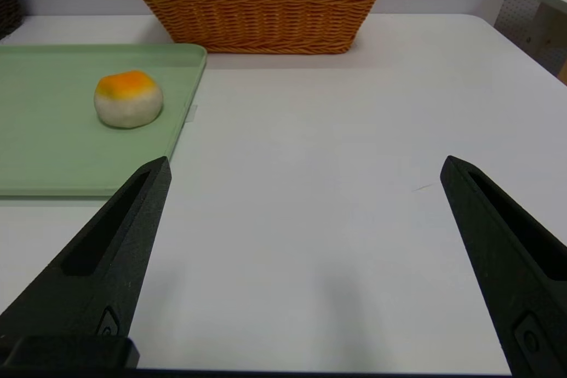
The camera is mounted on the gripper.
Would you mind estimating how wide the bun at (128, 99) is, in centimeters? 6.1 centimeters wide.
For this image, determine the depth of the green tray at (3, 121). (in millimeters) Somewhere near 342 millimeters.
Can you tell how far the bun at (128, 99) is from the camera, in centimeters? Somewhere near 31.4 centimeters.
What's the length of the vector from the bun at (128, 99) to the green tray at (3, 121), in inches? That's roughly 5.4 inches.
